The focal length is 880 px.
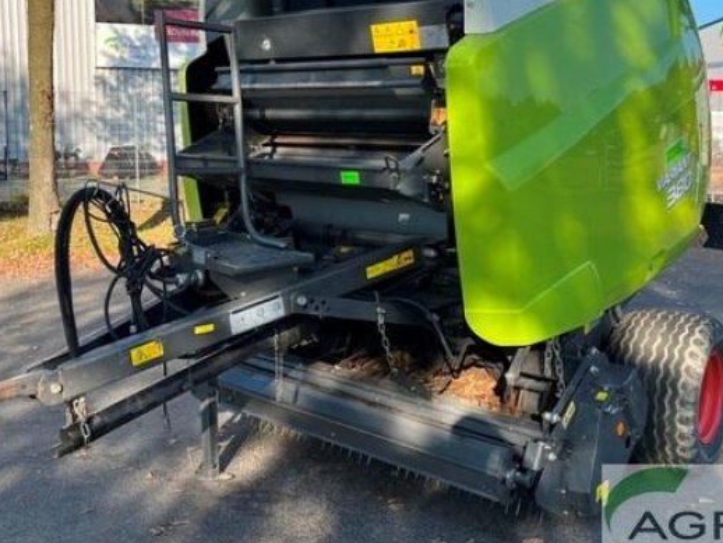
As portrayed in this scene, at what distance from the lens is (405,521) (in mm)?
3734

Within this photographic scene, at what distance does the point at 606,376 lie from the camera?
135 inches

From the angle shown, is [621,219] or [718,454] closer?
[621,219]

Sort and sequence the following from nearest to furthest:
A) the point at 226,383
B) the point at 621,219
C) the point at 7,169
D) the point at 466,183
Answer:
the point at 466,183 → the point at 621,219 → the point at 226,383 → the point at 7,169

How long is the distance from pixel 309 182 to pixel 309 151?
33 centimetres

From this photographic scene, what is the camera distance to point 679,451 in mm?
3748

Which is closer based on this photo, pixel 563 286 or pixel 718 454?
pixel 563 286

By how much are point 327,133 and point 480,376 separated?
130 cm

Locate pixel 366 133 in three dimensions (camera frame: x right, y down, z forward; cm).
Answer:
(2, -61, 389)

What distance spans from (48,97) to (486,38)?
360 inches

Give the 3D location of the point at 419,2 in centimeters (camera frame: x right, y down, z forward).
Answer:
(23, -105, 339)

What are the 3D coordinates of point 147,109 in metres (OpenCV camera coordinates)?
(-5.52, -4.18, 22.53)

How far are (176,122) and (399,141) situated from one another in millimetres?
1316

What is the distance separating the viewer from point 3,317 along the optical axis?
7255 millimetres

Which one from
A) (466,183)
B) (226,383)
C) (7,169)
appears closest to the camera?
(466,183)

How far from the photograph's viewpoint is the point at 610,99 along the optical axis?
10.7ft

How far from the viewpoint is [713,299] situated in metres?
7.95

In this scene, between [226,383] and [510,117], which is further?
[226,383]

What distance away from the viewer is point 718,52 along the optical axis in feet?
123

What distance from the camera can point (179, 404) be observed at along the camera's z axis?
513cm

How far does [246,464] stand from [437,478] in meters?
1.28

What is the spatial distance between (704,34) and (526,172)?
3832 centimetres

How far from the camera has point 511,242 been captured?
9.53ft
